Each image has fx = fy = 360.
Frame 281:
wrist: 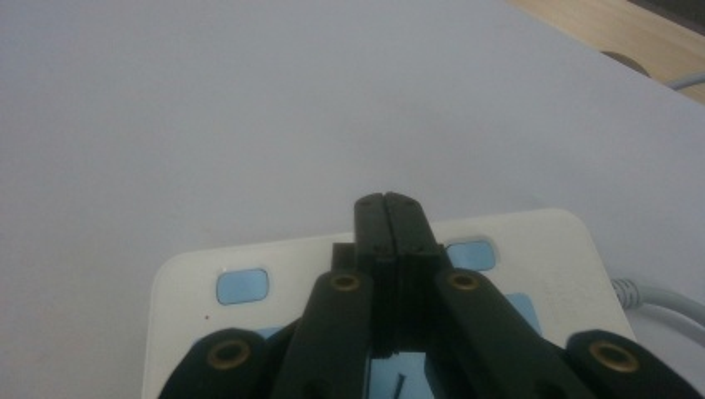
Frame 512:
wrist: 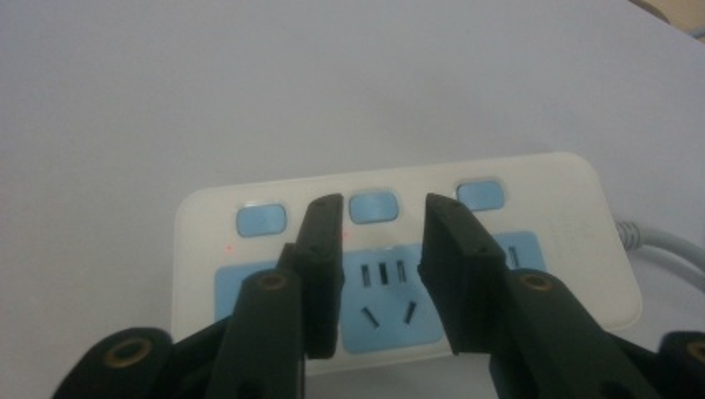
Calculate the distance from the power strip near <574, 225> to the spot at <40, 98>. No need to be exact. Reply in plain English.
Somewhere around 25 cm.
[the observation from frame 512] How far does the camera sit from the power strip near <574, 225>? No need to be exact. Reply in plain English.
It's 14 cm away.
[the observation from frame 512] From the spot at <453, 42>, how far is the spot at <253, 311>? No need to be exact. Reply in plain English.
I'd say 19 cm.
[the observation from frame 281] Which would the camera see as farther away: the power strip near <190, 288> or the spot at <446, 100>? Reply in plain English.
That would be the spot at <446, 100>.
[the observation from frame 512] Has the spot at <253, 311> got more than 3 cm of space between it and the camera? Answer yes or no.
yes
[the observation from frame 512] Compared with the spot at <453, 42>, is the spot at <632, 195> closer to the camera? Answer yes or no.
yes
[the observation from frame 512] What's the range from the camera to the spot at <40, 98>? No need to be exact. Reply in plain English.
18 cm from the camera.
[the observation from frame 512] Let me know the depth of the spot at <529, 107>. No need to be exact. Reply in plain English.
Looks like 19 cm.
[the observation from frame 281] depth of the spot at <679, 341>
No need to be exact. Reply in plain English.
Somewhere near 15 cm.
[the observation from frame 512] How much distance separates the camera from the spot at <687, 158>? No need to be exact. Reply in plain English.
About 18 cm.
